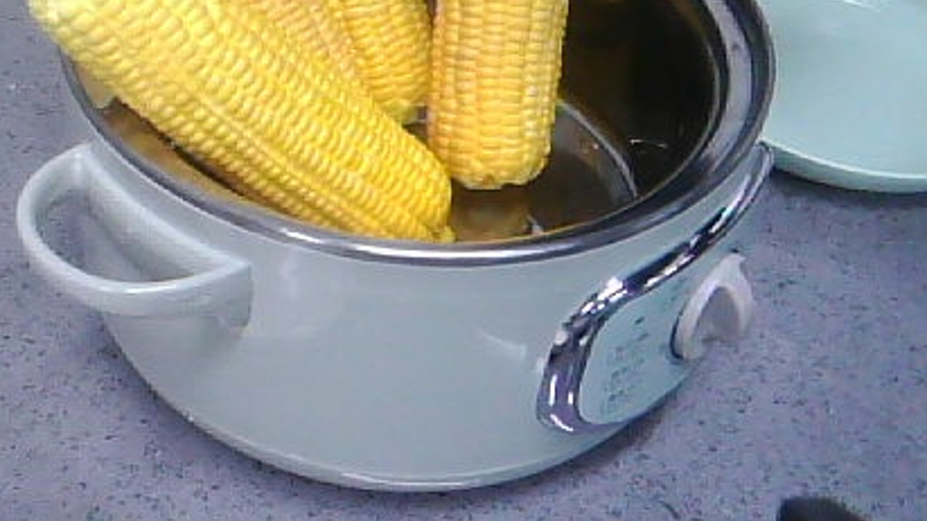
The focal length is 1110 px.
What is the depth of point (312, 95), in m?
0.344
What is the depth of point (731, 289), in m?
0.353
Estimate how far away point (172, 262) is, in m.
0.322
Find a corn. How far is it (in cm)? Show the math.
Location: (215, 75)
Endpoints: (156, 126), (244, 4)
Size in the image = sqrt((244 - 156)^2 + (126 - 4)^2) = 150 px
Actual size ≈ 4.5 cm
Distance from the camera = focal length * actual size / size in the image = 1110 * 4.5 / 150 = 33.3 cm
